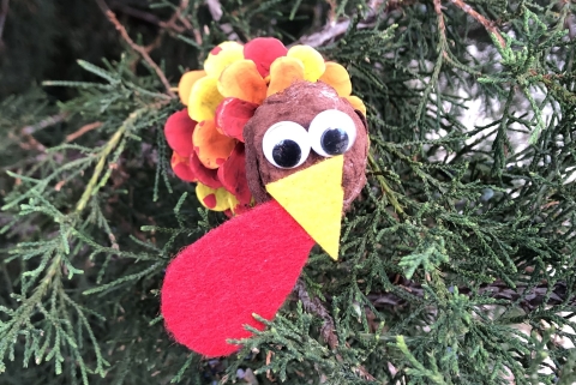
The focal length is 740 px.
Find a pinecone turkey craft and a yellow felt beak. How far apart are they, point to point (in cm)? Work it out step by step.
Pinecone turkey craft: at (262, 181), depth ≈ 18.6 cm
Yellow felt beak: at (315, 200), depth ≈ 18.3 cm
Gap across the image ≈ 1.4 cm
Depth gap = 18.6 − 18.3 = 0.3 cm
Straight-line distance = √(gap across the image² + depth gap²) = √(1.4² + 0.3²) = 1.4 cm
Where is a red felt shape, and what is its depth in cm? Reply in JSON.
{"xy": [233, 278], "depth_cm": 18.8}
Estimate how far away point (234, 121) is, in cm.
19.4
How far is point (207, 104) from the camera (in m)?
0.21
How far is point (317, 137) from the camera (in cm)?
17.8
